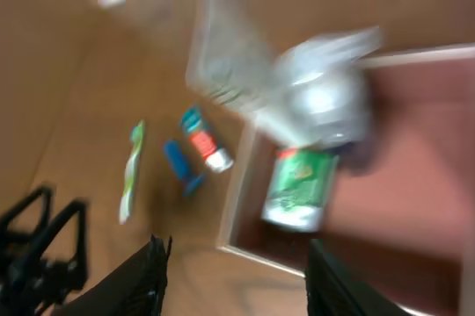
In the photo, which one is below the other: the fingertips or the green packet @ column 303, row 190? The fingertips.
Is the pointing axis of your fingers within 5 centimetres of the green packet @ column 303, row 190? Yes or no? No.
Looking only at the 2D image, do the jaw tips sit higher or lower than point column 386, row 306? Higher.
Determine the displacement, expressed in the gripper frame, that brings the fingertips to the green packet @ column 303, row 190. 7.1 centimetres to the right, 8.8 centimetres down, 19.2 centimetres forward.
